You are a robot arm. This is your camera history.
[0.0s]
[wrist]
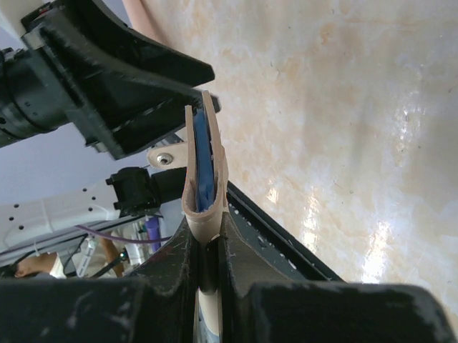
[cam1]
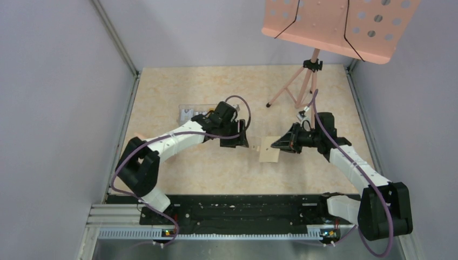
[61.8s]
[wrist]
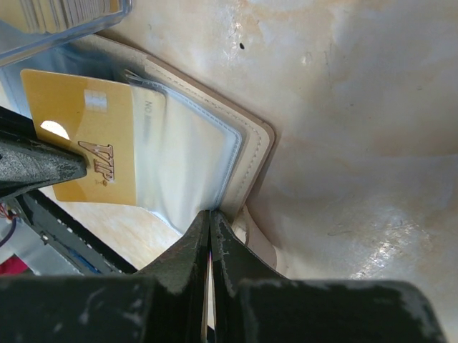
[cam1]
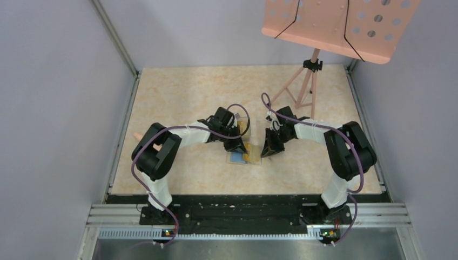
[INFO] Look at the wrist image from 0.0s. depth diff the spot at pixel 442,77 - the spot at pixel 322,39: -0.06 m
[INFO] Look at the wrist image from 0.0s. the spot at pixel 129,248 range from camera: 1.47 m
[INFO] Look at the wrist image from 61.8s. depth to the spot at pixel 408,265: 0.11 m
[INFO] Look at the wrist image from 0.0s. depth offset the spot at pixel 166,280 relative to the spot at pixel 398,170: -0.14 m
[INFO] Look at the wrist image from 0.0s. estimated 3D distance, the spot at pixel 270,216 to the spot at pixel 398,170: 0.19 m
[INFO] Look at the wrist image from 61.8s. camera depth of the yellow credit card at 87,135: 0.14 m
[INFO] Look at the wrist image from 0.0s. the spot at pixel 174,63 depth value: 0.25 m
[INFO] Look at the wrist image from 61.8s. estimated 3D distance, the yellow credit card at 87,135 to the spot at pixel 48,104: 0.02 m
